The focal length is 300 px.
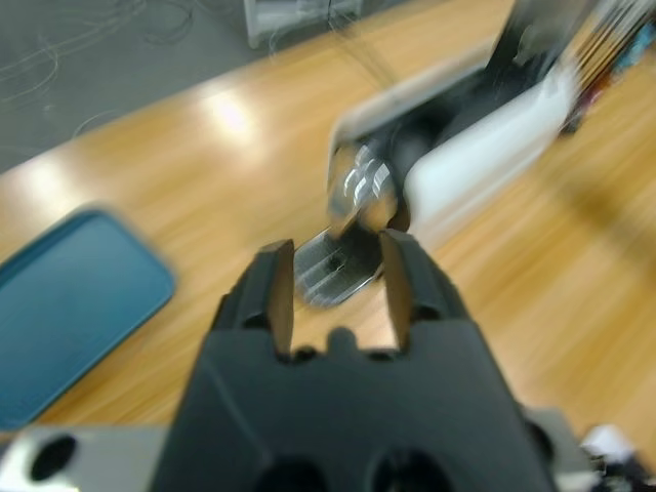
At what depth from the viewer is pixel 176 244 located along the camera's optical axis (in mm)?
375

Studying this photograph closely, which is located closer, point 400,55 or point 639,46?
point 639,46

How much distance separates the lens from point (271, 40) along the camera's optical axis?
5.296ft

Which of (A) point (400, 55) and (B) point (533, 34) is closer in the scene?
(B) point (533, 34)

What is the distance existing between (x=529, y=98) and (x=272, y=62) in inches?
17.12

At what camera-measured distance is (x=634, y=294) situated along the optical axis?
0.410 m

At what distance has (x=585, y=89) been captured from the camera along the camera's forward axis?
448 millimetres

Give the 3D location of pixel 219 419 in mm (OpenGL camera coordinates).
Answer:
(-17, -23, -45)

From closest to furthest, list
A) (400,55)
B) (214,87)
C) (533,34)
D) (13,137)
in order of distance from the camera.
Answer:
(533,34) < (214,87) < (400,55) < (13,137)

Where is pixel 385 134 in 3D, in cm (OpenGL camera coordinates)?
(3.4, 8.7, -20.1)

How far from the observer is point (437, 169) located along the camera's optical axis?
0.190 meters

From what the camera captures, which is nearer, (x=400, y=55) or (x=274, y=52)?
(x=400, y=55)

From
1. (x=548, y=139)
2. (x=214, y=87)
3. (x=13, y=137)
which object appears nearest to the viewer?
(x=548, y=139)

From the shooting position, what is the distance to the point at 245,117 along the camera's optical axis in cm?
45.8

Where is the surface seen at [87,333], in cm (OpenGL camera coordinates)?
(-26.9, -7.4, -32.8)

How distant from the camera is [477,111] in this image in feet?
0.685

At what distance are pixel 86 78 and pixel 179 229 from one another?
5.427ft

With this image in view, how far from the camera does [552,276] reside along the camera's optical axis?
1.340 ft

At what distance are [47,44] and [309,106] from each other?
1.948 metres

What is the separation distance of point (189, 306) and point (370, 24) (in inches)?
23.60

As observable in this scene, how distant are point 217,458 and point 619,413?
1.607ft

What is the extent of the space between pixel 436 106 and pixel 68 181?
0.453 meters

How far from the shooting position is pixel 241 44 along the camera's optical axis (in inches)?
62.32
